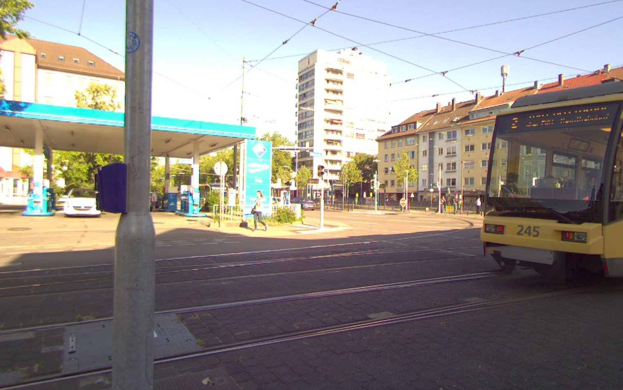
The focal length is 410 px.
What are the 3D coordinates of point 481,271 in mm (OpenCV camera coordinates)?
(3076, 1340, 7408)

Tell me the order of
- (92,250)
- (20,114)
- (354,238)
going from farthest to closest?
(20,114)
(354,238)
(92,250)

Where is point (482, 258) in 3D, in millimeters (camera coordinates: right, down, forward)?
(2646, 942, 6328)

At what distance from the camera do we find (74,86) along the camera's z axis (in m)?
50.2

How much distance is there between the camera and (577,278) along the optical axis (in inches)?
276

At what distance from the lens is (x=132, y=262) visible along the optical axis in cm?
780

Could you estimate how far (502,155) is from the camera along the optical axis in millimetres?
8192

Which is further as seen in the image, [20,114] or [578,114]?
[20,114]

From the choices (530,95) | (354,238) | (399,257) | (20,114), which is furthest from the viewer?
(20,114)

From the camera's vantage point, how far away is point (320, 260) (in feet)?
26.9

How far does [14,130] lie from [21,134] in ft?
6.54

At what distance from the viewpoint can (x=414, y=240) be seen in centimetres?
1243

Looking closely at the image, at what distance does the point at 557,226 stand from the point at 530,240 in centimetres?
39

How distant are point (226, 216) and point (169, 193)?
1520 centimetres

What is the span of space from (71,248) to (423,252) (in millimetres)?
8835

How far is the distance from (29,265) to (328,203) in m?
40.0

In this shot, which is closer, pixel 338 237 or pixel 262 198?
pixel 338 237

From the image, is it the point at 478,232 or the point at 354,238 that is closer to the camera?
the point at 478,232

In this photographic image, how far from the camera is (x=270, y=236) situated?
1374cm

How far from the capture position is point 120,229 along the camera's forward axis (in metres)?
15.1

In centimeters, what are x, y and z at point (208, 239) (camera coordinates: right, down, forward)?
(-319, 133, 1271)

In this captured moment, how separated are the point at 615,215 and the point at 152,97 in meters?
6.64

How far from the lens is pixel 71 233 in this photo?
13.9m
